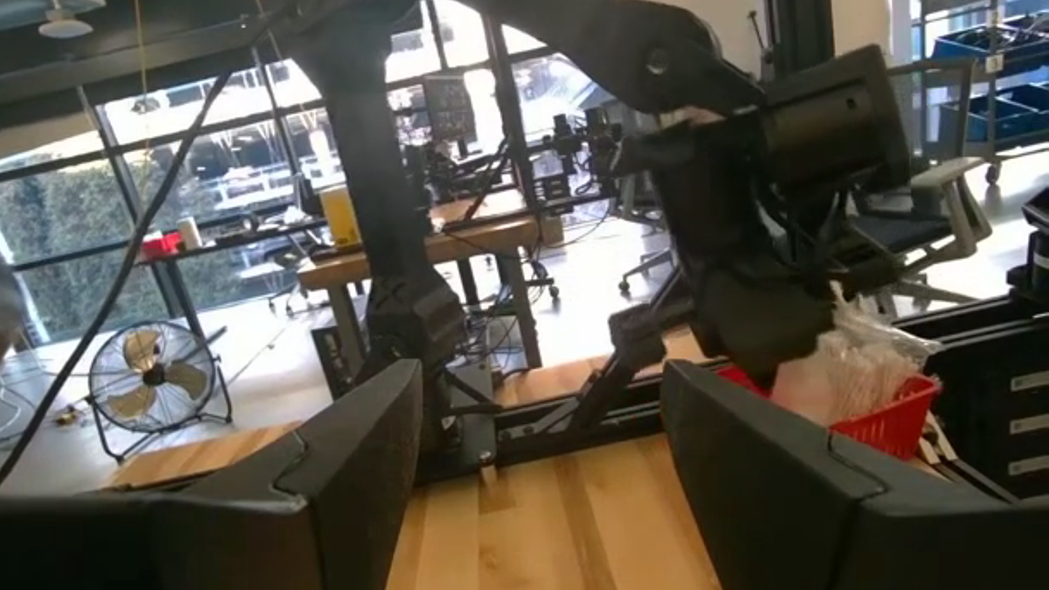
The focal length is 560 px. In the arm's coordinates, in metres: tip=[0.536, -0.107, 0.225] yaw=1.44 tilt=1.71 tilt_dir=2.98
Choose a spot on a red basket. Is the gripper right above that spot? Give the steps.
Red basket: at (889, 428)
Spot straight below the gripper: below the picture
Offset right in the picture ≈ 0.219 m
Offset up in the picture ≈ 0.249 m
Picture right, in the arm's axes = (cos(yaw), sin(yaw)) = (cos(1.44), sin(1.44)) = (0.130, 0.991)
Picture up, in the arm's axes = (-sin(yaw), cos(yaw)) = (-0.991, 0.130)
Move = offset right · picture right + offset up · picture up = 0.219 · (0.130, 0.991) + 0.249 · (-0.991, 0.130) = (-0.218, 0.249) m
New position = tip + move = (0.536, -0.107) + (-0.218, 0.249) = (0.318, 0.142) m
Length of the move = √((-0.218)² + 0.249²) = 0.331 m
Lined up (within 0.02 m)? 0.331 ≥ 0.02, so no
